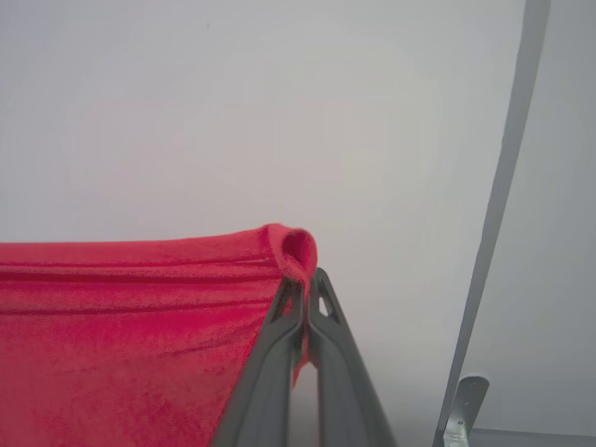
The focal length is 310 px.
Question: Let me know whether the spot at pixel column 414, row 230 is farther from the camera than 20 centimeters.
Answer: yep

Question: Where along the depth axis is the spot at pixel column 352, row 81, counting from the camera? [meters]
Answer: The depth is 0.383 meters.

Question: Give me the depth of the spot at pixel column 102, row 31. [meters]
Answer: About 0.383 meters.

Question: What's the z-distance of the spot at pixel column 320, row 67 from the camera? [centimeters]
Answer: That's 38.3 centimeters.

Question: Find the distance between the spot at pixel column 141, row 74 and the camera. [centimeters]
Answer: Somewhere near 40.0 centimeters.

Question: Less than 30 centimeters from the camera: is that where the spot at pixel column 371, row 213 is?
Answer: nope

